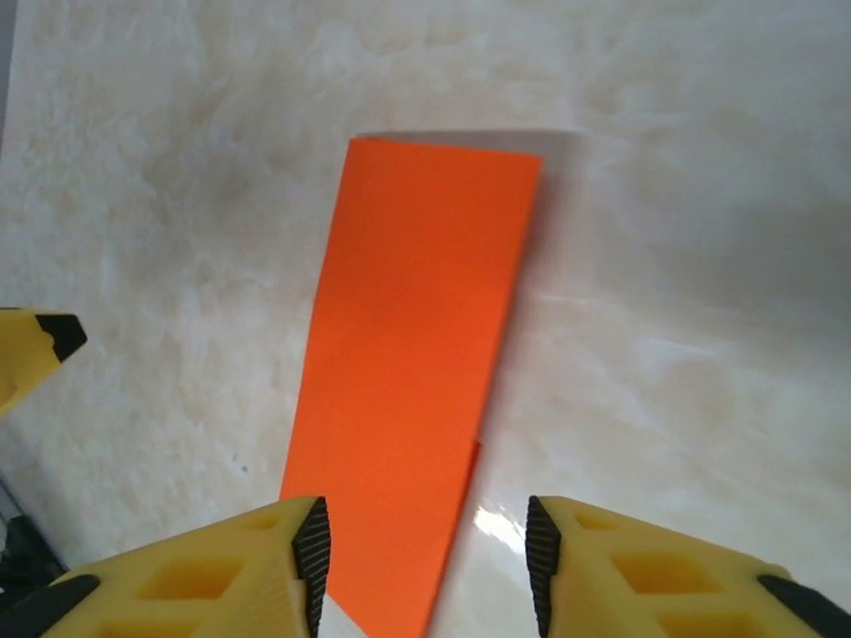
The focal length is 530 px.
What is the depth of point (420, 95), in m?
0.209
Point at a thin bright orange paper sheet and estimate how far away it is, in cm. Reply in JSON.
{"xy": [430, 225], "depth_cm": 19.8}
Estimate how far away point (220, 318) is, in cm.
28.7
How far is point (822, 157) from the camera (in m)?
0.134
